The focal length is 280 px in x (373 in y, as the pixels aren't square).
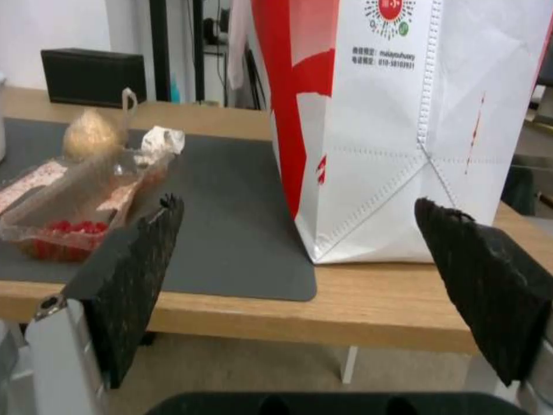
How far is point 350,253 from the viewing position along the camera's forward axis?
0.307m

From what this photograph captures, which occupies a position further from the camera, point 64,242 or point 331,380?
point 331,380

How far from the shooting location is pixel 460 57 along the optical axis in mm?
259

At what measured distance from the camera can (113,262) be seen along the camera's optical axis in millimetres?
86

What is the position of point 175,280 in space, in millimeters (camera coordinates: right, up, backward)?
(-99, -54, -278)

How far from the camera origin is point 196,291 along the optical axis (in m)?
0.268

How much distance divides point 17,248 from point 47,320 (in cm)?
28.7

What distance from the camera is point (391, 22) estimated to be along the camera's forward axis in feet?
0.824

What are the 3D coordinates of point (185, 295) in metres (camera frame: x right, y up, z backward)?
(-0.085, -0.062, -0.265)

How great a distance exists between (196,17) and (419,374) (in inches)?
62.45

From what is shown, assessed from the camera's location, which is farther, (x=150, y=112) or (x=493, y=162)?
(x=150, y=112)

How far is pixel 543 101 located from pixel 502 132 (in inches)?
45.97

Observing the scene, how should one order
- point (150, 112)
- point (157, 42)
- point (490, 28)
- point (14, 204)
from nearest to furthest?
point (490, 28), point (14, 204), point (150, 112), point (157, 42)

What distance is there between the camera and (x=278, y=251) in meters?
0.324

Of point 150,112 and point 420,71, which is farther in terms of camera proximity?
point 150,112

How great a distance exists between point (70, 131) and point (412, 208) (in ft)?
1.659

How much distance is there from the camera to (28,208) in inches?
11.45

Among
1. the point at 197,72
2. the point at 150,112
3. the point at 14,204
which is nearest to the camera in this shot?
the point at 14,204

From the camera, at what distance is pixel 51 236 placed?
0.260 meters

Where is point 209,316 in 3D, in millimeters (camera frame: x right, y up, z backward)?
(-61, -74, -258)

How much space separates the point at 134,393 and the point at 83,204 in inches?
34.73

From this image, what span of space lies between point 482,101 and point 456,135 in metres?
0.033

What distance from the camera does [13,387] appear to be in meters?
0.067
